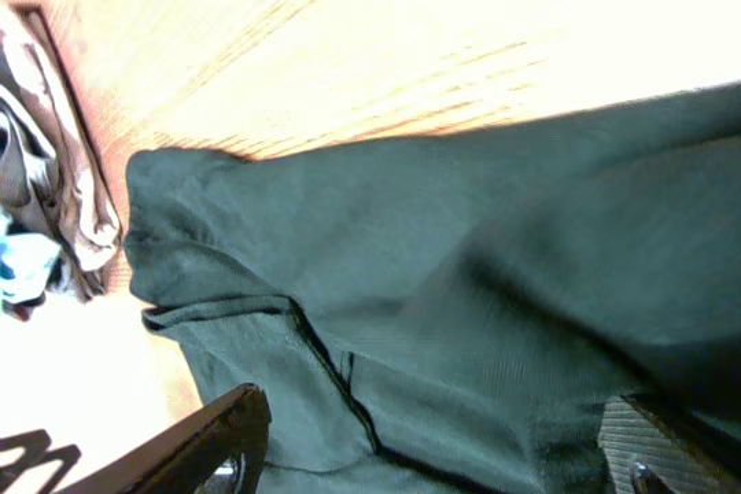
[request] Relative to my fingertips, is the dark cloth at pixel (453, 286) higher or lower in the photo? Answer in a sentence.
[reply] In the photo, the dark cloth at pixel (453, 286) appears higher than the fingertips.
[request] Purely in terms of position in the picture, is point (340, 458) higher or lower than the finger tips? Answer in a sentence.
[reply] Point (340, 458) is lower in the picture.
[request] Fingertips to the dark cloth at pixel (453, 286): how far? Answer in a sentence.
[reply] Measured at the fingertips, my distance to the dark cloth at pixel (453, 286) is 0.056 m.
